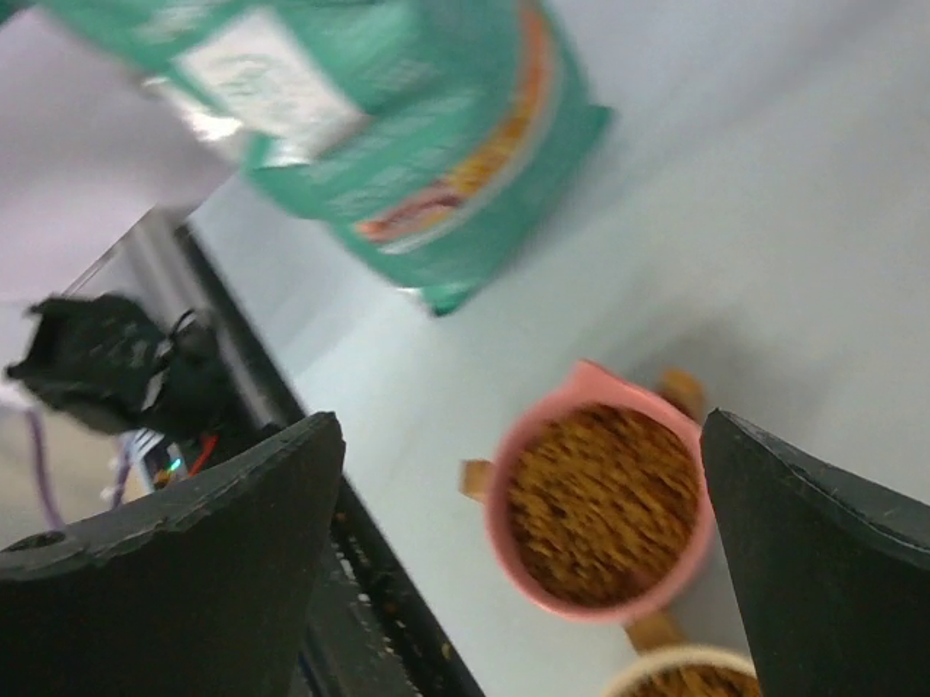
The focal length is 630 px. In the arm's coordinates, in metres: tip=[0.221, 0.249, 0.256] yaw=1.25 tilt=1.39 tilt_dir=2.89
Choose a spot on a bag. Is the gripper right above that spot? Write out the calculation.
Bag: pixel (417, 115)
Where the gripper would land: (676, 562)
Offset right in the image: about -0.065 m
Offset up in the image: about 0.174 m
Image right, in the arm's axes = (cos(yaw), sin(yaw)) = (cos(1.25), sin(1.25)) = (0.315, 0.949)
Image up, in the arm's axes = (-sin(yaw), cos(yaw)) = (-0.949, 0.315)
Move = offset right * image right + offset up * image up = -0.065 * (0.315, 0.949) + 0.174 * (-0.949, 0.315) = (-0.186, -0.007) m
New position = tip + move = (0.221, 0.249) + (-0.186, -0.007) = (0.035, 0.242) m
Length of the move = sqrt((-0.186)^2 + (-0.007)^2) = 0.186 m
Lined up (within 0.02 m)? 0.186 >= 0.02, so no
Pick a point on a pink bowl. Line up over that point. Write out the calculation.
Pink bowl: pixel (593, 385)
Where the gripper would land: (676, 562)
Offset right in the image: about -0.030 m
Offset up in the image: about 0.094 m
Image right, in the arm's axes = (cos(yaw), sin(yaw)) = (cos(1.25), sin(1.25)) = (0.315, 0.949)
Image up, in the arm's axes = (-sin(yaw), cos(yaw)) = (-0.949, 0.315)
Move = offset right * image right + offset up * image up = -0.030 * (0.315, 0.949) + 0.094 * (-0.949, 0.315) = (-0.099, 0.001) m
New position = tip + move = (0.221, 0.249) + (-0.099, 0.001) = (0.122, 0.250) m
Length of the move = sqrt((-0.099)^2 + 0.001^2) = 0.099 m
Lined up to begin with (within 0.02 m)? 0.099 >= 0.02, so no
